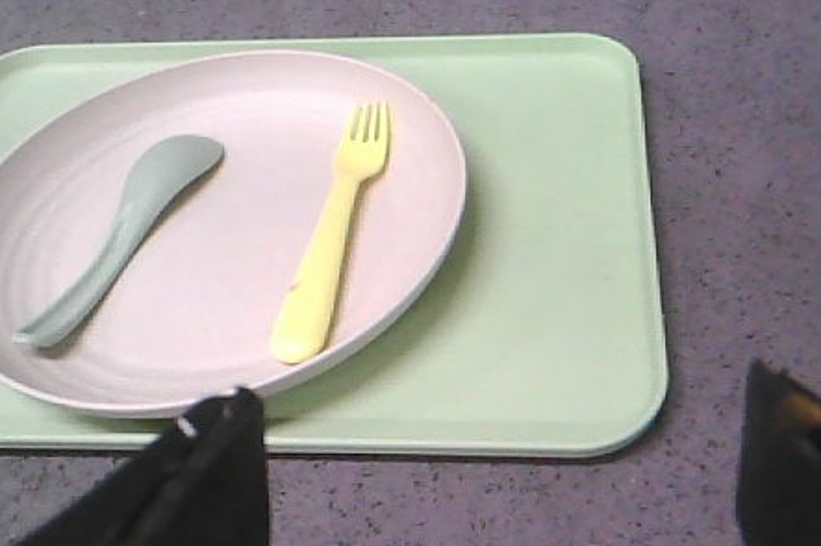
**Question:** Please say whether the fork lies to the right of the robot's hand. Write 1 for yes and 0 for no.
**Answer:** 0

**Question:** Please say whether the grey-green spoon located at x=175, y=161 lies to the right of the robot's hand. Write 1 for yes and 0 for no.
**Answer:** 0

**Question:** Report the depth value at the grey-green spoon. Report lengths in cm.
**Answer:** ~43.8 centimeters

**Question:** How deep is the fork relative to the fingertips, in the gripper's pointing direction, in cm?
**Answer:** ~23.5 centimeters

